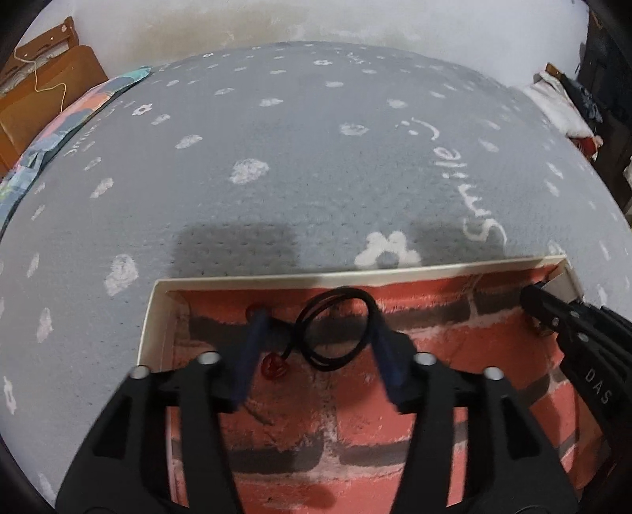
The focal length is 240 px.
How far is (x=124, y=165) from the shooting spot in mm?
247

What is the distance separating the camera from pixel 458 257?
17.2 cm

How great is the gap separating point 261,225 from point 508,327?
21.0cm

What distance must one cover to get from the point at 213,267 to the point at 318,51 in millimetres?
815

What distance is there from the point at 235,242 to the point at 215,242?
0.016m

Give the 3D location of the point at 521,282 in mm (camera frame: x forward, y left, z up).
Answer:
(154, -178, -26)

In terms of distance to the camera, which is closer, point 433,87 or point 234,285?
point 234,285

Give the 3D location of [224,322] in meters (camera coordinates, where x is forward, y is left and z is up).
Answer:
(0.141, 0.056, -0.043)

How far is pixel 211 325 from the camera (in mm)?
139

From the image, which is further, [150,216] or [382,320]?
[150,216]

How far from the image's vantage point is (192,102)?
1.183 feet

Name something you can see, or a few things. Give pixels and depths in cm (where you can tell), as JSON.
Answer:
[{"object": "cord", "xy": [336, 336]}, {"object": "grey blanket", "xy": [276, 166], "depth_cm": 23.1}, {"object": "shallow cream-walled tray", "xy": [154, 328], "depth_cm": 11.2}]

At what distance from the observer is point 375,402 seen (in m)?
0.115

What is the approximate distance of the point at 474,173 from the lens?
0.238m

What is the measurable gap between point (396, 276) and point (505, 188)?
23.0 centimetres

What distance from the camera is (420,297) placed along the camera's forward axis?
0.150 m

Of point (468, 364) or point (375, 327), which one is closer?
point (375, 327)

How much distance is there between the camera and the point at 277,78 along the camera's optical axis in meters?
0.414
